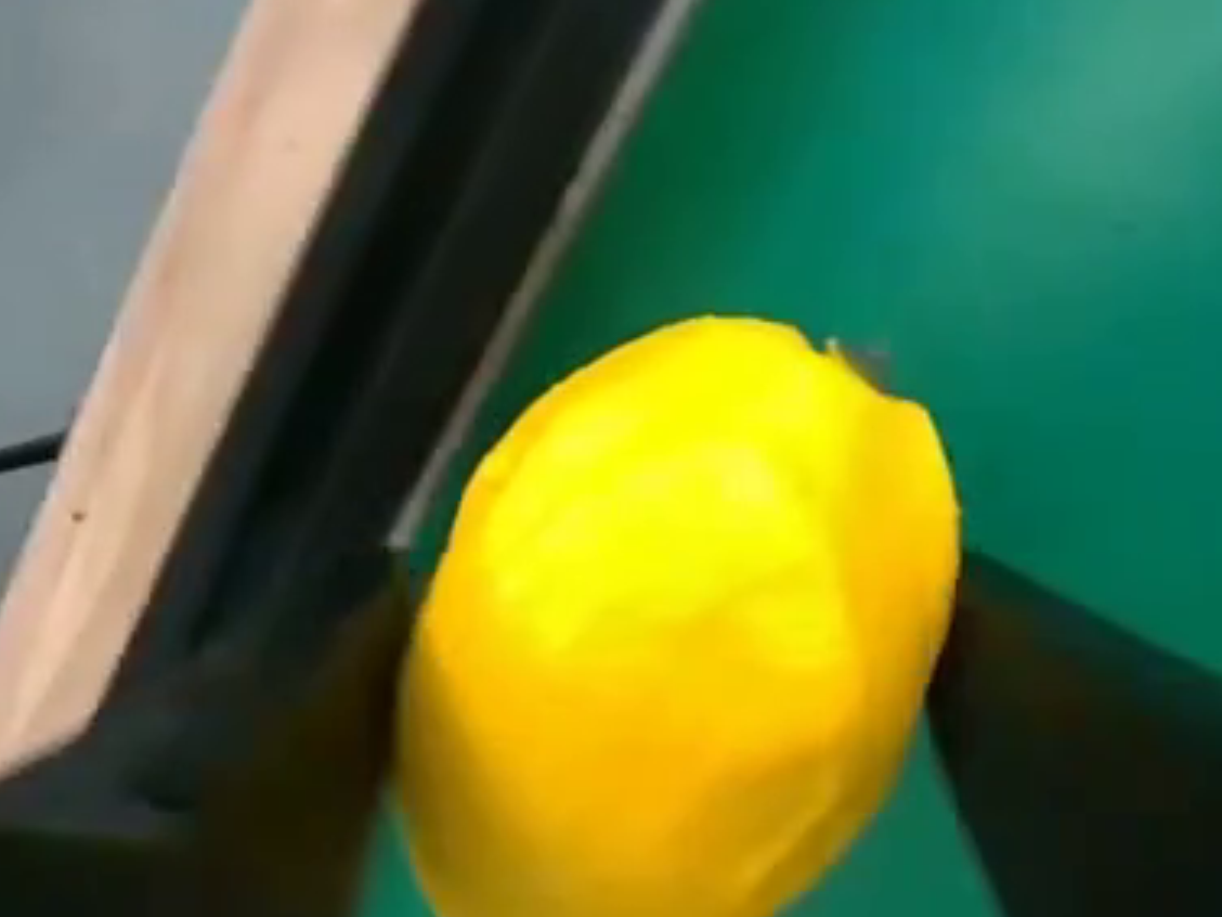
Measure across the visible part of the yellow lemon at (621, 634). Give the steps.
Physical size ≈ 4.0 cm
Endpoints: (437, 573), (909, 730)
Size in pixels = √((909 - 437)² + (730 - 573)²) = 497 px
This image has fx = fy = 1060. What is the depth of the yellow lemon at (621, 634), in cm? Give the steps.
Depth = focal length · physical size / size in pixels = 1060 · 4.0 / 497 = 8.5 cm
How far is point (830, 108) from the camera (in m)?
0.11
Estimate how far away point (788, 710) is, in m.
0.08
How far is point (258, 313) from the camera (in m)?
0.11
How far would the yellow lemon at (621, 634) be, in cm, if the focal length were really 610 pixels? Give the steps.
Depth = focal length · physical size / size in pixels = 610 · 4.0 / 497 = 4.9 cm
